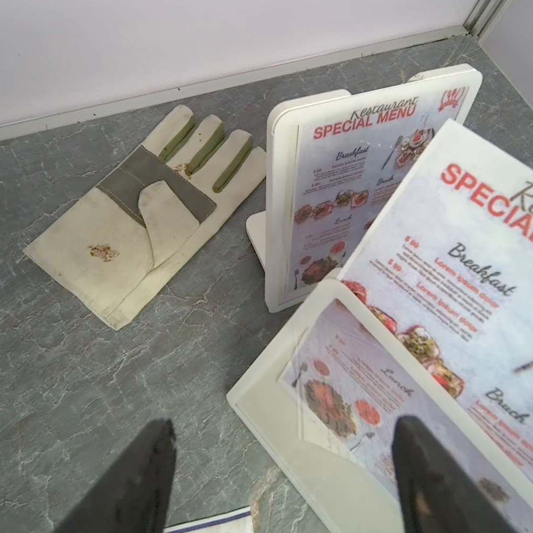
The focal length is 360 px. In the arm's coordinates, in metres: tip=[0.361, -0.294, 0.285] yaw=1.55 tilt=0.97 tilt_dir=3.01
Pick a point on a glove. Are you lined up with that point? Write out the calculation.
Glove: at (123, 241)
Where the gripper would land if lowered straight down: (228, 443)
Gap right in the picture ≈ -0.124 m
Gap up in the picture ≈ 0.178 m
Picture right, in the arm's axes = (cos(yaw), sin(yaw)) = (cos(1.55), sin(1.55)) = (0.021, 1.000)
Picture up, in the arm's axes = (-sin(yaw), cos(yaw)) = (-1.000, 0.021)
Move = gap right × picture right + gap up × picture up = -0.124 × (0.021, 1.000) + 0.178 × (-1.000, 0.021) = (-0.181, -0.120) m
New position = tip + move = (0.361, -0.294) + (-0.181, -0.120) = (0.180, -0.414) m
Distance to move = √((-0.181)² + (-0.120)²) = 0.217 m
Lined up (within 0.02 m)? 0.217 ≥ 0.02, so no
